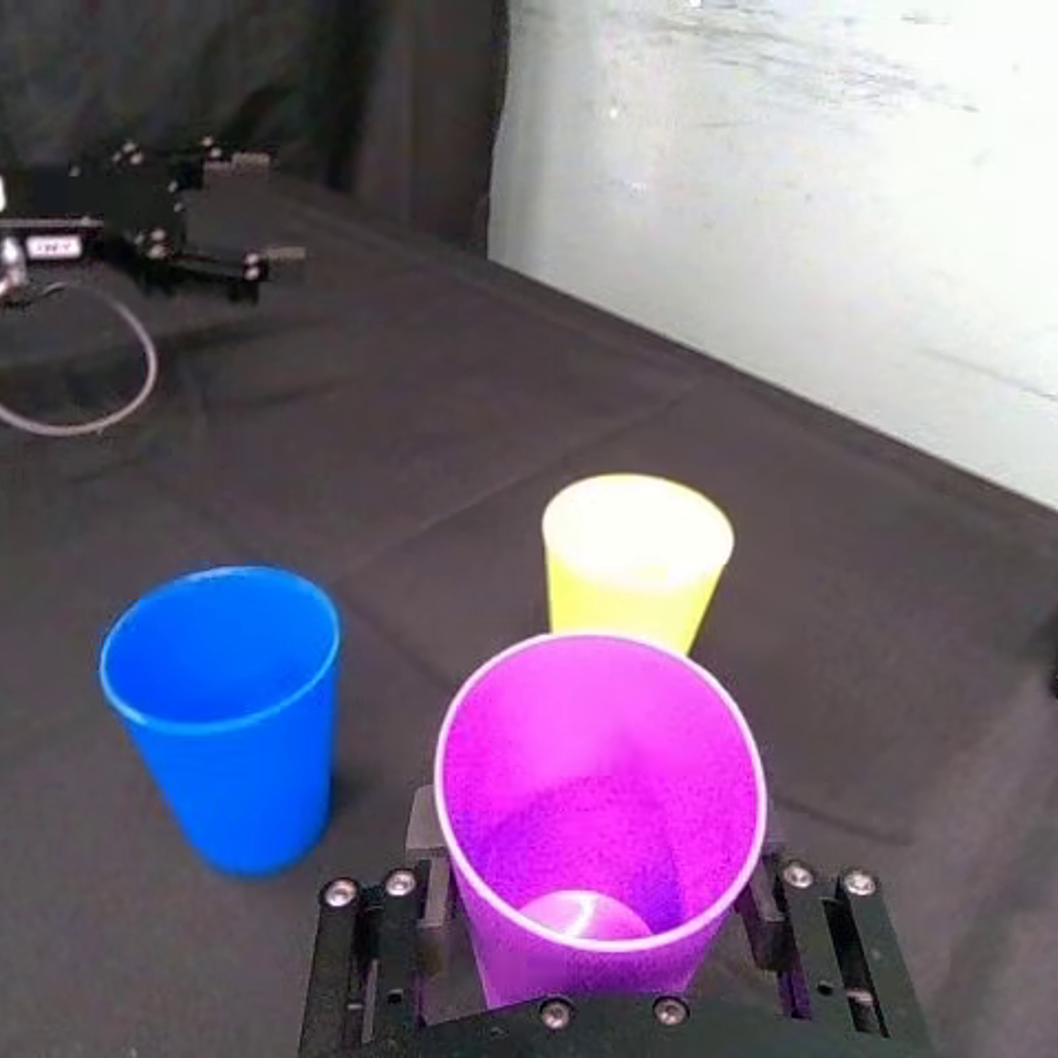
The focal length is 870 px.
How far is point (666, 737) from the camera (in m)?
0.178
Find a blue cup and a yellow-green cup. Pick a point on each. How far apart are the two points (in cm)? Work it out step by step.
Blue cup: pixel (221, 662), depth ≈ 27.9 cm
Yellow-green cup: pixel (638, 541), depth ≈ 32.6 cm
Offset across the image ≈ 14.5 cm
Depth offset = 32.6 - 27.9 = 4.7 cm
Straight-line distance = √(offset across the image² + depth offset²) = √(14.5² + 4.7²) = 15.2 cm
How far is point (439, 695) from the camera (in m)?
0.339
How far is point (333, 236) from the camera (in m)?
0.742
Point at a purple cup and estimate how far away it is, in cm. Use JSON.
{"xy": [598, 765], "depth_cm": 18.8}
